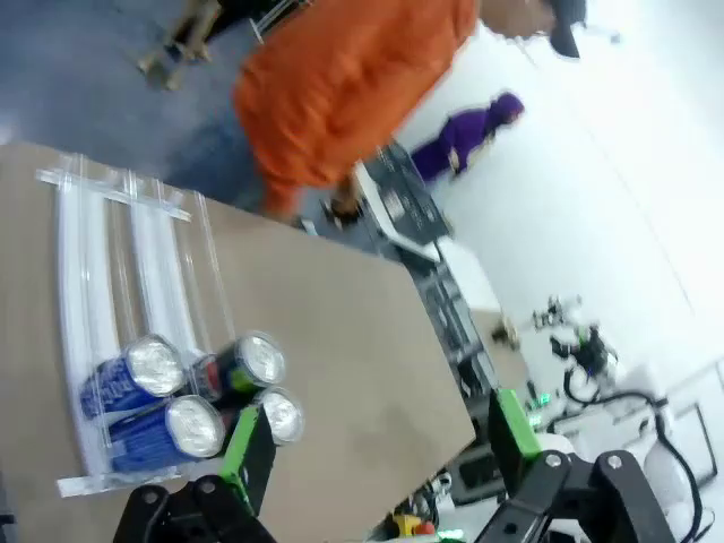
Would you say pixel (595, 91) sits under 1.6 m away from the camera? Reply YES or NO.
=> NO
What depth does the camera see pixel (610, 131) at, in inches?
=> That's 142.8 in.
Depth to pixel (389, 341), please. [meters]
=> 1.002 m.
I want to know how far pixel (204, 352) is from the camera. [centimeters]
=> Roughly 50.7 cm.
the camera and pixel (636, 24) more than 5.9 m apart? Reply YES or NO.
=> NO
